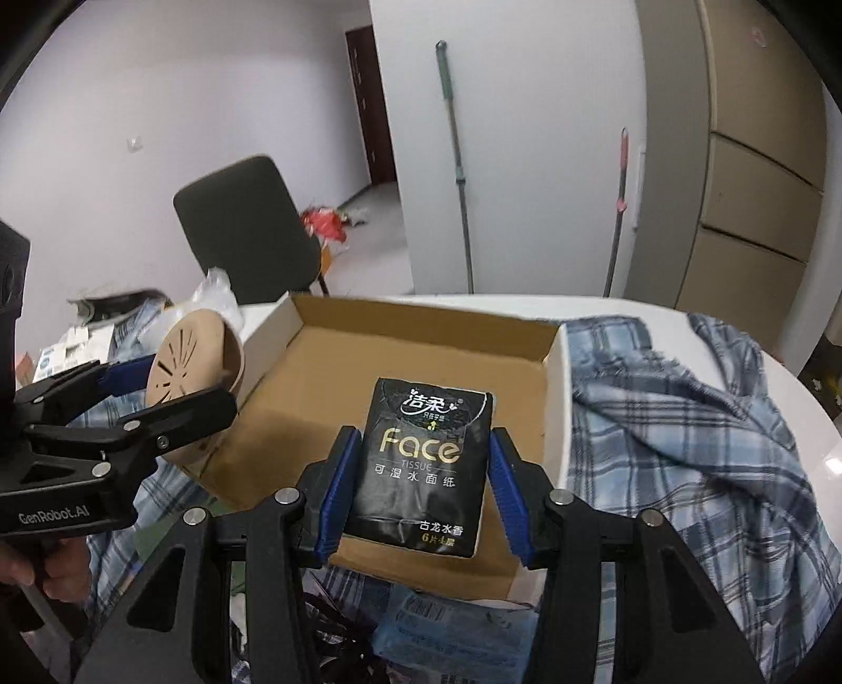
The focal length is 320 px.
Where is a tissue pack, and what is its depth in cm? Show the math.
Pixel: (424, 463)
Edge pixels: (363, 457), (487, 478)
Span in pixels = sqrt((487 - 363)**2 + (478 - 457)**2) = 126 px
True span ~ 4.4 cm
Depth = focal length * true span / span in pixels = 320 * 4.4 / 126 = 11.2 cm
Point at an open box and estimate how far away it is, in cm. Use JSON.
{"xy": [421, 337], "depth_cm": 26.7}
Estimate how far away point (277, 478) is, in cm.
19.3
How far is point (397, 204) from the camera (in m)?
3.009
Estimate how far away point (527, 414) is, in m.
0.212
